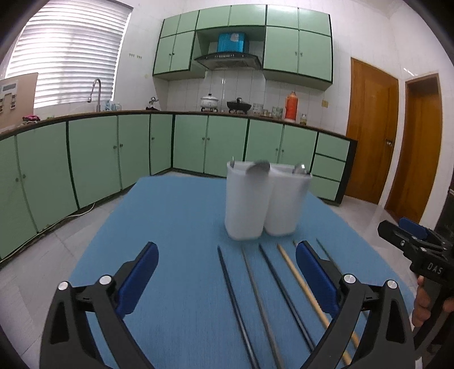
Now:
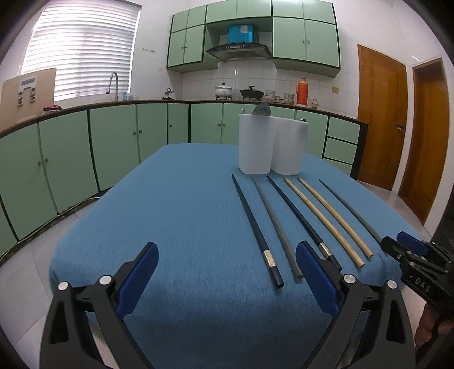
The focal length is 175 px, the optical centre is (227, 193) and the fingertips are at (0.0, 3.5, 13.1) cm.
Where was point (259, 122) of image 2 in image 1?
[253, 181]
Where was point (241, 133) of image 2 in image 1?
[230, 190]
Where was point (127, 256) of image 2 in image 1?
out of view
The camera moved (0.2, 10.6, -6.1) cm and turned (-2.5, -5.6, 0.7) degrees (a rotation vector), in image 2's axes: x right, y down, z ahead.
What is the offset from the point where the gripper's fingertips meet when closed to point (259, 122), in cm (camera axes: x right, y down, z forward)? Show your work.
In image 1: (253, 181)
Lens distortion: too large to triangulate
Depth ≈ 30.9 cm
Right of the camera ≈ 6.2 cm
Down from the camera ≈ -13.5 cm
From the fingertips = (right, down, depth) - fingertips = (6.2, -13.5, 30.9) - (0.0, 3.5, 13.1) = (6.2, -17.0, 17.8) cm
If I closed now, would that point be between the fingertips? no
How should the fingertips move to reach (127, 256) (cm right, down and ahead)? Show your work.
In image 1: out of view, so can't triangulate
Depth ≈ 14.3 cm
Right of the camera ≈ -9.8 cm
Down from the camera ≈ 6.2 cm
From the fingertips = (right, down, depth) - fingertips = (-9.8, 6.2, 14.3) - (0.0, 3.5, 13.1) = (-9.8, 2.7, 1.2) cm
If I closed now, would that point be between the fingertips? no
